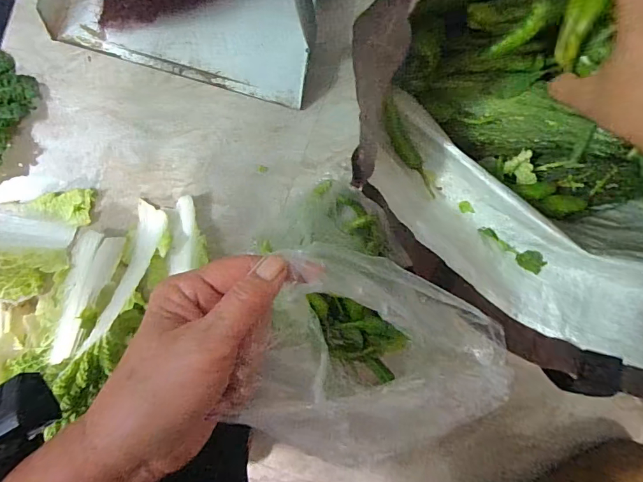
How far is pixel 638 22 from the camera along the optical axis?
0.978 ft

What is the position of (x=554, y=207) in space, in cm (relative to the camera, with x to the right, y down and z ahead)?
(22.5, -3.5, 43.9)

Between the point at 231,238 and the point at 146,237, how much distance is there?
10.2cm

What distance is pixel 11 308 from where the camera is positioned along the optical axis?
1.525 ft

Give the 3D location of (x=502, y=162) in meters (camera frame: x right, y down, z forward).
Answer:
(0.181, -0.082, 0.441)

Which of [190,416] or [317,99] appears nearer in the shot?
[190,416]

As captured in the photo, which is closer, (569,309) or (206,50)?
(569,309)

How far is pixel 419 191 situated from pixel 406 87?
0.334 feet

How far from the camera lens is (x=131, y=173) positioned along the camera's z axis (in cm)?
47.6

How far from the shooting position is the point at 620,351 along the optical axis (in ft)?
1.25

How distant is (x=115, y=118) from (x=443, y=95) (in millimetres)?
371

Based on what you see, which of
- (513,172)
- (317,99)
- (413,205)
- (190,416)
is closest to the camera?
(190,416)

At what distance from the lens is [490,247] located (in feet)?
1.37

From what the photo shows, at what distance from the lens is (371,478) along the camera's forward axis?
0.58m

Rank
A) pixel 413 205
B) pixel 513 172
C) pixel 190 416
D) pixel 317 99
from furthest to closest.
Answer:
pixel 317 99, pixel 513 172, pixel 413 205, pixel 190 416

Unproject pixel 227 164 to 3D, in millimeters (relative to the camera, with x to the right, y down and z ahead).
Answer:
(-116, -94, 489)

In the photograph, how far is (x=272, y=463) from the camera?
56.5 cm

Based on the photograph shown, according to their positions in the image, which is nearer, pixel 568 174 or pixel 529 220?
pixel 529 220

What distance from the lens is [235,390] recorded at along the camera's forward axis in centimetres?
23.5

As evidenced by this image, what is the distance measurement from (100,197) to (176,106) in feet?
0.48

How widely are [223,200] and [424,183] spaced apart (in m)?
0.24

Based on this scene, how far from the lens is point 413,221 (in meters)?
0.37

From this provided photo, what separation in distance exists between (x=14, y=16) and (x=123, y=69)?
0.481 feet
